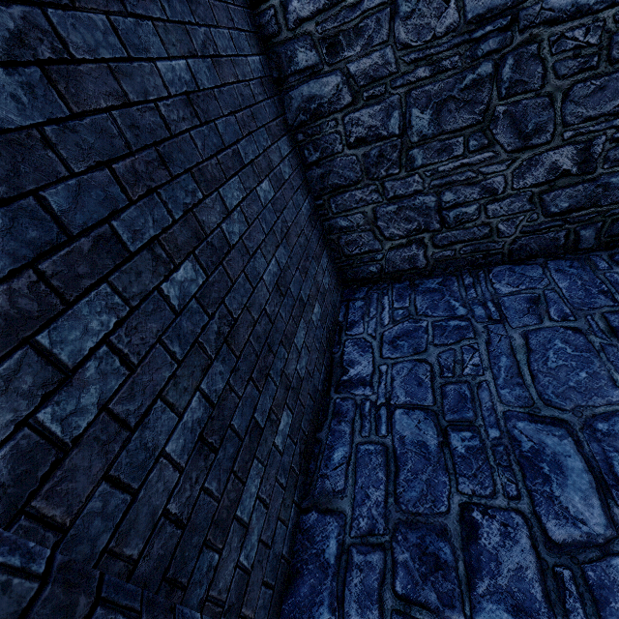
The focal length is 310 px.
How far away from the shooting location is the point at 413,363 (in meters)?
3.49

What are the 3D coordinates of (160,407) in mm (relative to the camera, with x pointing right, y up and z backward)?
(-719, -472, -1488)

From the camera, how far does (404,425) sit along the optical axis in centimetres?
296

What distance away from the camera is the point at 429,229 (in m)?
4.20

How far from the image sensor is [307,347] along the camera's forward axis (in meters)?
3.29

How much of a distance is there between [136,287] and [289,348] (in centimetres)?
164

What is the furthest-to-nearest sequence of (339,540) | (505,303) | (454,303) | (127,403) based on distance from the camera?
1. (454,303)
2. (505,303)
3. (339,540)
4. (127,403)

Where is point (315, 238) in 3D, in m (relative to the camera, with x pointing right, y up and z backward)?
(0.08, 0.93, -4.07)

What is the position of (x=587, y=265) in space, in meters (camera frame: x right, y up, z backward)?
(3.38, 0.53, -3.76)

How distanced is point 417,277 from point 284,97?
117 inches

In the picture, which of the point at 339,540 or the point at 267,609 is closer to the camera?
the point at 267,609

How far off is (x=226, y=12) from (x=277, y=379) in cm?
317

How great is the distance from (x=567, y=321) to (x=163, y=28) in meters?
4.25

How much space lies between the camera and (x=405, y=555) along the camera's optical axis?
220cm

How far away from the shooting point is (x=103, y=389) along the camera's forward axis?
1.25 meters

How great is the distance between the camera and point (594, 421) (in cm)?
246

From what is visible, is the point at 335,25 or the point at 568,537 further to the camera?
the point at 335,25

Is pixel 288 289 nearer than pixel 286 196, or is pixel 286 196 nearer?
pixel 288 289

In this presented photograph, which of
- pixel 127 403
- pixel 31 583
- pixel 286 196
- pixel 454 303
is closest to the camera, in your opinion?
pixel 31 583

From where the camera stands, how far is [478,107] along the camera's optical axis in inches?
129

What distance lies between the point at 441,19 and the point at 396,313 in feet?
10.1

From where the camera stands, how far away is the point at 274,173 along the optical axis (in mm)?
3113

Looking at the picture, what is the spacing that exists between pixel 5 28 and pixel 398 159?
350cm
